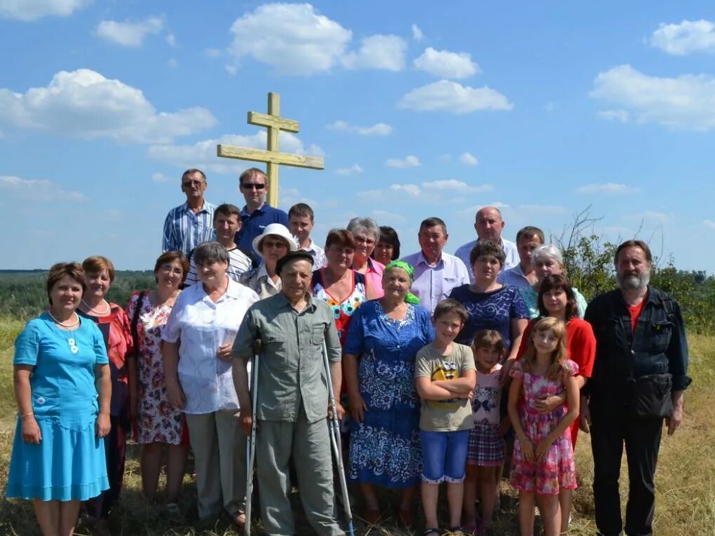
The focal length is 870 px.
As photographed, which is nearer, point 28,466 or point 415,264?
point 28,466

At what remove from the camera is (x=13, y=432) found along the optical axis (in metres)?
8.59

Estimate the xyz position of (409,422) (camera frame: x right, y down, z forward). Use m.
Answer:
(0.35, 1.02, 5.71)

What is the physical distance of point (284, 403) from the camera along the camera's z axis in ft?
17.4

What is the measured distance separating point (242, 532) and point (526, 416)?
2.00 metres

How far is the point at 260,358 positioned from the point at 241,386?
21 cm

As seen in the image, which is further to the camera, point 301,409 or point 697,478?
point 697,478

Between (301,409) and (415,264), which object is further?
(415,264)

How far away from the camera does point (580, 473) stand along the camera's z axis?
7.22 m

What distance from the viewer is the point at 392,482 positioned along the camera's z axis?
5.71 m

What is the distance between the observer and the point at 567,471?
5.27m

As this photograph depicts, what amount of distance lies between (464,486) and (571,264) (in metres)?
7.72

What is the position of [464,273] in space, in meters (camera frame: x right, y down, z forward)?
(0.82, 0.05, 6.66)

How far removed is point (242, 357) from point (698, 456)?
4.54m

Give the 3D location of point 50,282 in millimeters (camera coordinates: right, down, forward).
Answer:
(-1800, 89, 5229)

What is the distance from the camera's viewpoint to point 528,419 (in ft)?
17.5

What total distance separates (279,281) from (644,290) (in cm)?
235

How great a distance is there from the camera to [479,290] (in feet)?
18.9

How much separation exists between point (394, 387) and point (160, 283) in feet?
5.69

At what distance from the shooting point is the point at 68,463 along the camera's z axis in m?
5.15

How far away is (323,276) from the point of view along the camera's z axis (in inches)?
236
